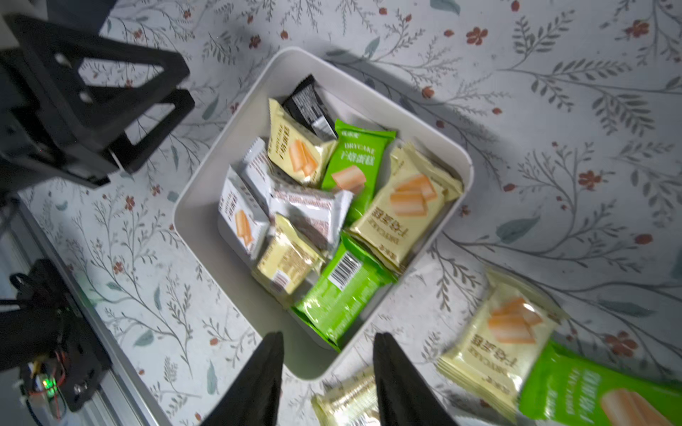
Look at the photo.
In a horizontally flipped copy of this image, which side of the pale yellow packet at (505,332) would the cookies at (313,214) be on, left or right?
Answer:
right
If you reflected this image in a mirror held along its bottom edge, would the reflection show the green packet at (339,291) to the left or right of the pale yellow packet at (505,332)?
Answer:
left
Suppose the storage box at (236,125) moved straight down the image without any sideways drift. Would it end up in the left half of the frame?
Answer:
yes
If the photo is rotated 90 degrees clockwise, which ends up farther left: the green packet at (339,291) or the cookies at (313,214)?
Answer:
the green packet
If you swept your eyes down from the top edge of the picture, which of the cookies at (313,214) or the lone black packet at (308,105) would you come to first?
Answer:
the lone black packet
